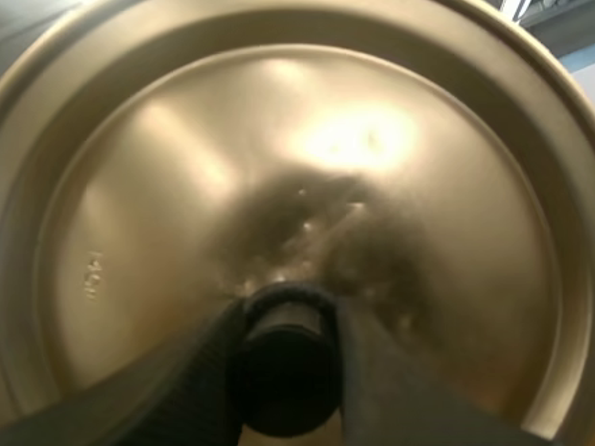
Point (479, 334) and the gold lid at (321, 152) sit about 6.4 centimetres from each other.
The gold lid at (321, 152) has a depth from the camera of 12.9 centimetres.
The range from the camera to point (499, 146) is 12.7 centimetres.
